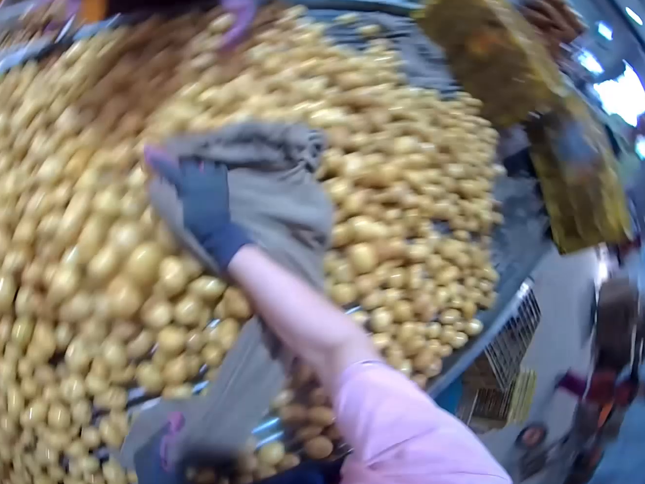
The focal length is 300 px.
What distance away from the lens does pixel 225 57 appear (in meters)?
0.474

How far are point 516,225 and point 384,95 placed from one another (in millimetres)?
578

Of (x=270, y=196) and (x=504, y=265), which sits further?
(x=504, y=265)

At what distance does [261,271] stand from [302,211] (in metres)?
0.133

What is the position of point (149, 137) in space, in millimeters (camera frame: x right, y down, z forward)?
(-266, -165, 394)

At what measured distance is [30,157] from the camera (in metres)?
0.295

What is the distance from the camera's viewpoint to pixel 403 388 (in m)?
0.230

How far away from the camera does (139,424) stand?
31.7 cm

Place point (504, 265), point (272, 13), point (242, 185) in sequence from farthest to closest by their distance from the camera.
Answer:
point (504, 265)
point (272, 13)
point (242, 185)

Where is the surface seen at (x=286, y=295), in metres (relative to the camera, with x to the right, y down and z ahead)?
(-0.040, 0.062, 0.342)

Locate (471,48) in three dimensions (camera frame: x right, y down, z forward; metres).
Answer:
(0.523, -0.608, 0.750)

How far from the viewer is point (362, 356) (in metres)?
0.290

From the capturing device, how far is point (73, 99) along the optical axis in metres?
0.351

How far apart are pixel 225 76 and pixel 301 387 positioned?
1.827 ft

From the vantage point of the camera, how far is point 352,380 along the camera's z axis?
259 millimetres

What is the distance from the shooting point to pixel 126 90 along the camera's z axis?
390 millimetres

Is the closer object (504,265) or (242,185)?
(242,185)

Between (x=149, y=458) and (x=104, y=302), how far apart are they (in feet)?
0.689

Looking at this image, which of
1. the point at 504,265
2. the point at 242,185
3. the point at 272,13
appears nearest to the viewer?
the point at 242,185

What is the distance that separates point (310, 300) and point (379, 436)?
17.5cm

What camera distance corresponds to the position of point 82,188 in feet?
1.074

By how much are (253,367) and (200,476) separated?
0.216 metres
